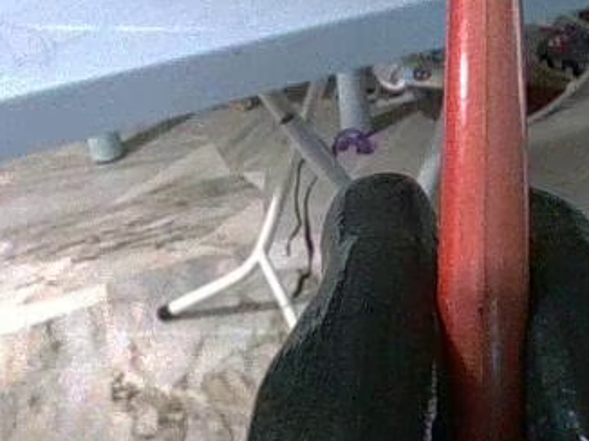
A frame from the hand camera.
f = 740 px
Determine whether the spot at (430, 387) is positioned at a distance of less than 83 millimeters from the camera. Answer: Yes
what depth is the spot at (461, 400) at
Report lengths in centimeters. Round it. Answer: 7 centimeters
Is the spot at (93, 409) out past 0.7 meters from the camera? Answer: Yes
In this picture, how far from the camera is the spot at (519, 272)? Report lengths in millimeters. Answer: 68 millimeters
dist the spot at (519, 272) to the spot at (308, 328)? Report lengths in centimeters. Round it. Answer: 2 centimeters
